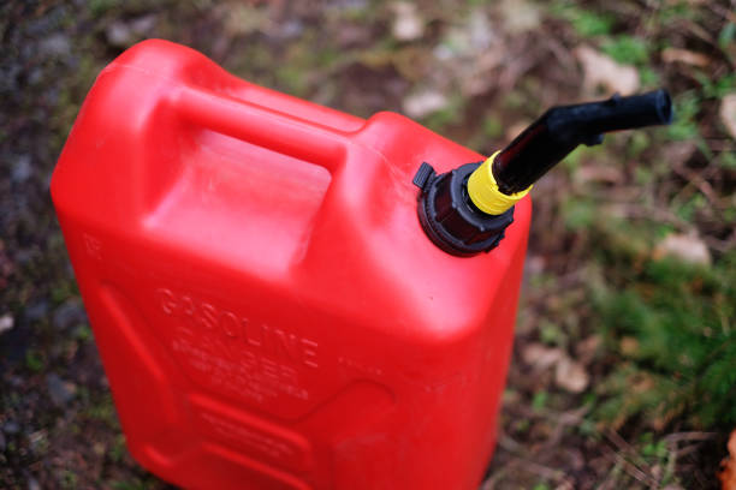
Depth reading at the gas can handle at pixel x=262, y=126?
Answer:
Roughly 666 mm from the viewpoint.
Which would the camera see as farther away: the black flexible spout at pixel x=574, y=135 or pixel x=179, y=81?
Answer:
Pixel x=179, y=81 lies farther out.
I want to know how far pixel x=444, y=377 is from the camera.
Answer:
Looks like 671 mm.
